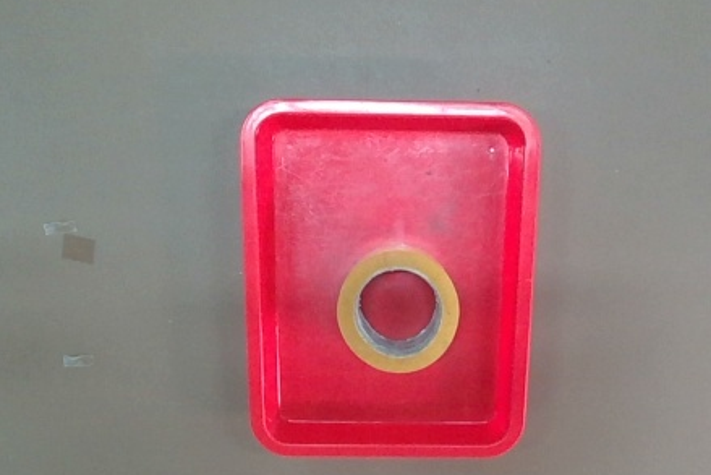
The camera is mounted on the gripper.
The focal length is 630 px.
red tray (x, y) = (280,284)
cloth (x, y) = Not visible.
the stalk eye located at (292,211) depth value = No stalk eye visible.
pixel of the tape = (399,312)
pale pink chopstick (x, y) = Can't see any pale pink chopstick.
